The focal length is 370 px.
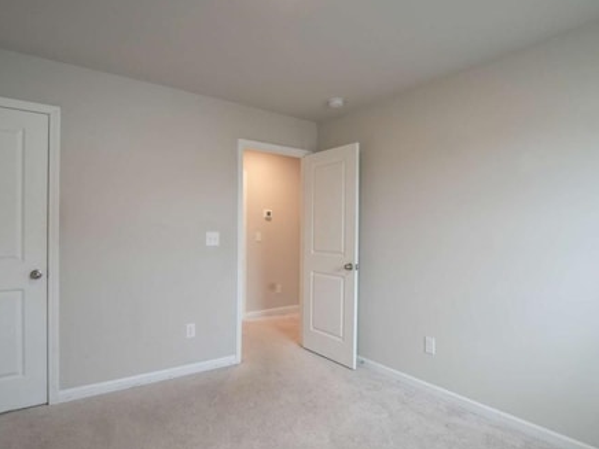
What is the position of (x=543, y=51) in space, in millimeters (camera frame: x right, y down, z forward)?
(1471, -1041, 2224)

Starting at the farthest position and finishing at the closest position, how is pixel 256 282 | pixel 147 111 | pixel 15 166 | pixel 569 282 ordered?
pixel 256 282
pixel 147 111
pixel 15 166
pixel 569 282

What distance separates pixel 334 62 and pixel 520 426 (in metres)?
2.65

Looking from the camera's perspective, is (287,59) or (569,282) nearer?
(569,282)

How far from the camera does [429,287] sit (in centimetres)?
284

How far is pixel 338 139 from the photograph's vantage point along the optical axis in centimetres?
376

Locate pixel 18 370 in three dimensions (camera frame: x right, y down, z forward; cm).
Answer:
(-189, 98, 248)

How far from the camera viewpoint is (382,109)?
3.28m

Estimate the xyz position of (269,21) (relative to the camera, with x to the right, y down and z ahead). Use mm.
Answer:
(-162, -1128, 2081)

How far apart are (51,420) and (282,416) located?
1.47 metres

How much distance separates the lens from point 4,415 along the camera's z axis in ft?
7.89

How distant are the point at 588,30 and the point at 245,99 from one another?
2430 mm

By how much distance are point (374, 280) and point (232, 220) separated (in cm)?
140

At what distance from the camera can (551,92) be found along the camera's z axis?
2.19m

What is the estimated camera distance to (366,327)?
337 centimetres

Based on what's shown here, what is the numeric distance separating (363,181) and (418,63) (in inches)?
46.1

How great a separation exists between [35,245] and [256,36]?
6.62 feet

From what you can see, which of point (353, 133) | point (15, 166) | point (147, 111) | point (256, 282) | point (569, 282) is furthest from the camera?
point (256, 282)

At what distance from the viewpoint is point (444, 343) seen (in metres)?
2.71

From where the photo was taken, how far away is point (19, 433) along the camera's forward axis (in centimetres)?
219

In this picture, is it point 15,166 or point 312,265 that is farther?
point 312,265

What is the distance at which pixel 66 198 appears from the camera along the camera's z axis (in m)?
2.64

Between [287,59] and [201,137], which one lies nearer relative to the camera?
[287,59]
